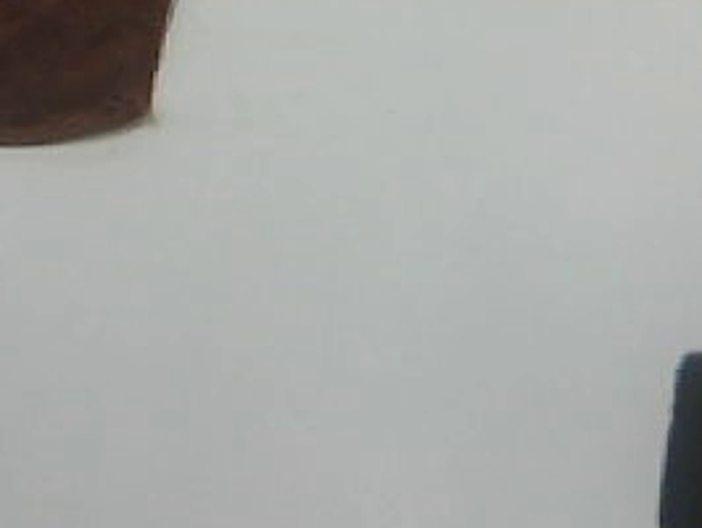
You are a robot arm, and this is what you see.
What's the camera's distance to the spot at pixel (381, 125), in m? 0.416 metres
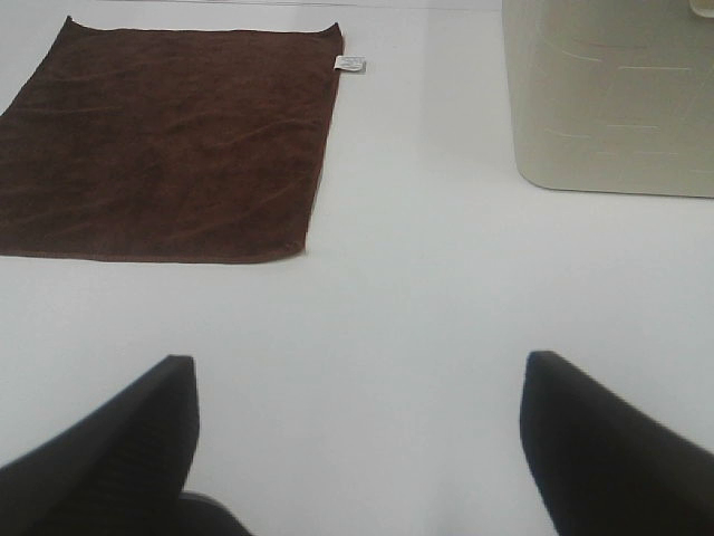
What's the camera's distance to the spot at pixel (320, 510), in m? 0.303 metres
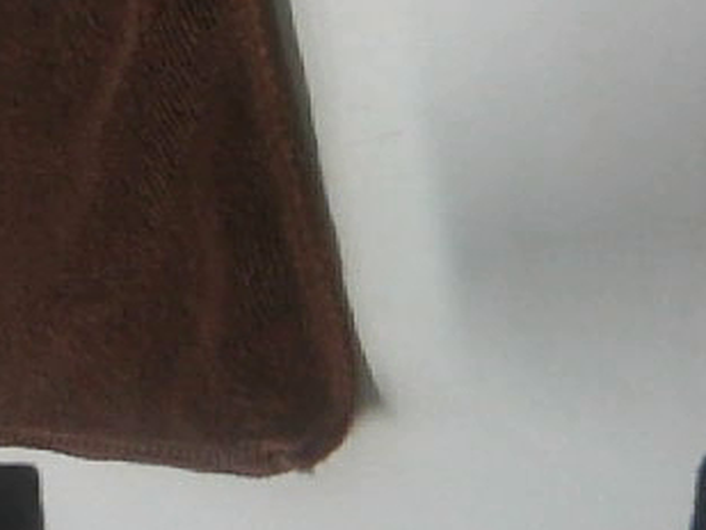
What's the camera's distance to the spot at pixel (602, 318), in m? 0.131 metres
